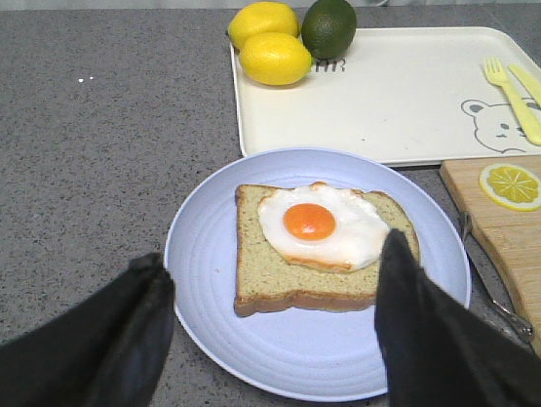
Tell me the distance between the camera and the surface at (x=82, y=254).
=> Approximately 38.6 cm
Tell me the distance between the camera and the surface at (x=114, y=403).
=> Approximately 8.4 cm
Tell me the distance between the camera and the surface at (x=283, y=4).
=> Approximately 56.6 cm
Tell me the distance between the camera and the surface at (x=263, y=218).
=> Approximately 37.7 cm
Tell me the distance between the camera and the surface at (x=292, y=376).
=> Approximately 31.4 cm
Tell me the distance between the camera and the surface at (x=447, y=165).
=> Approximately 44.6 cm
